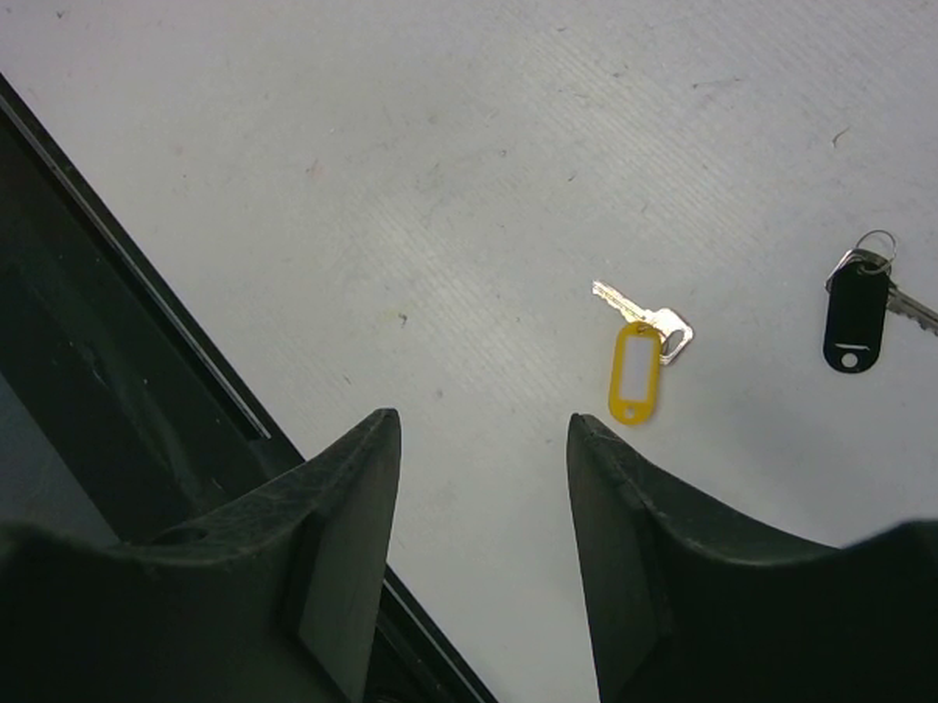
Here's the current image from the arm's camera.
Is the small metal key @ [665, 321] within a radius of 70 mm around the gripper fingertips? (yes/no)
No
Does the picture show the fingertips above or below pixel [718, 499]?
Above
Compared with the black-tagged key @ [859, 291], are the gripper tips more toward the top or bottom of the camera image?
Bottom
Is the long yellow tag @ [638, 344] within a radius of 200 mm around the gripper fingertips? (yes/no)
Yes
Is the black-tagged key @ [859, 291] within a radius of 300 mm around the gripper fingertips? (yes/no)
Yes
